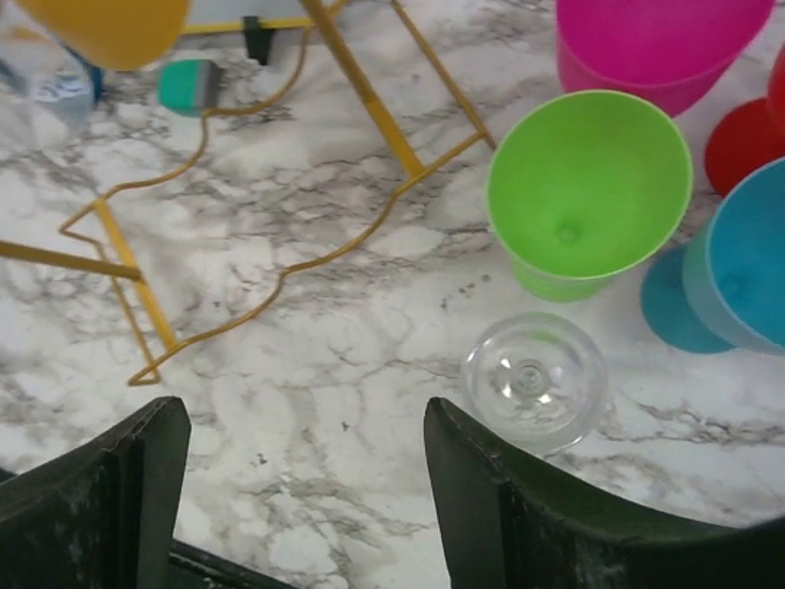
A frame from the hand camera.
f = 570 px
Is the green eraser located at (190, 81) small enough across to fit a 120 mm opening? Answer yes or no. Yes
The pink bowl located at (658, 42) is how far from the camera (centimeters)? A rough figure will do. 27
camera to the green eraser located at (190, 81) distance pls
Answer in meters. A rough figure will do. 0.48
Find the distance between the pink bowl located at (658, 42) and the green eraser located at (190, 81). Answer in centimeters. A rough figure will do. 36
